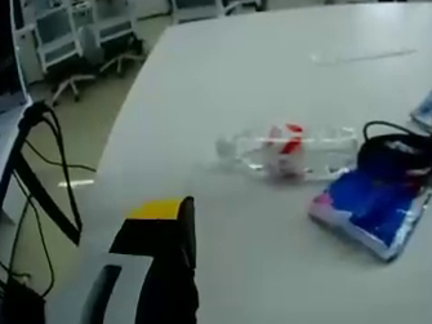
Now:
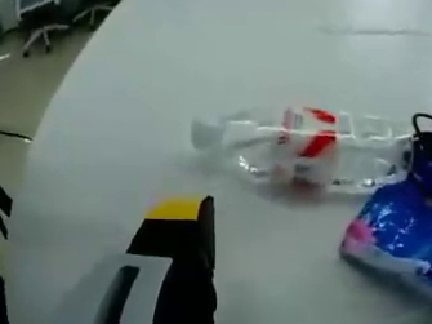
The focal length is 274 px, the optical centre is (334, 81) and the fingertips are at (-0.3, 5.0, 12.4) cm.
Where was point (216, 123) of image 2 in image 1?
[231, 139]
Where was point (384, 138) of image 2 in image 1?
[333, 140]
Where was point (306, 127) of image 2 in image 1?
[283, 136]
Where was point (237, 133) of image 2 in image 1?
[244, 145]
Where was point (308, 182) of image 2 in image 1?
[292, 173]
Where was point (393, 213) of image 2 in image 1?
[347, 192]
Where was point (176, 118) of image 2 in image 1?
[203, 138]
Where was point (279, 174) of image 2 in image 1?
[270, 169]
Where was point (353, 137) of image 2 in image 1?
[313, 141]
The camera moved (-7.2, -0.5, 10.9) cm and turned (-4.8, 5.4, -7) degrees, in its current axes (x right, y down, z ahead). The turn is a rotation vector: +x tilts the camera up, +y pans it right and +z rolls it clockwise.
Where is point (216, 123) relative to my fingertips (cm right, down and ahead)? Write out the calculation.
In image 1: (231, 139)
Lens distortion: too large to triangulate
Depth ≈ 19.8 cm
Right of the camera ≈ -9.2 cm
Down from the camera ≈ 3.2 cm
Offset = (right, down, depth) − fingertips = (-9.2, 3.2, 19.8) − (-0.3, 5.0, 12.4) = (-8.9, -1.8, 7.4) cm
Between the fingers? no
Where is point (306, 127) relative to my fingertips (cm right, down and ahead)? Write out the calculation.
In image 1: (283, 136)
Lens distortion: small
Corrected for the turn = (283, 136) rotated by (4.8, -5.4, 7) degrees = (252, 105)
Parallax in x = 252 − 306 = -54 px
Pixels from centre = 252 − 334 = -82 px
Depth = (focal length × move right − pixels from centre × move ahead) ÷ parallax = (274 × (-7.2) − (-82) × 10.9) ÷ (-54) = (-1972.8 − (-893.8)) ÷ (-54) = -1079 ÷ (-54) = 20.0 cm
Right of the camera = (x − centre x) × depth ÷ focal length = (306 − 334) × 20.0 ÷ 274 = -2.0 cm
Down from the camera = (y − centre y) × depth ÷ focal length = (127 − 81) × 20.0 ÷ 274 = 3.4 cm
Offset = (right, down, depth) − fingertips = (-2.0, 3.4, 20.0) − (-0.3, 5.0, 12.4) = (-1.7, -1.6, 7.6) cm
Between the fingers? no
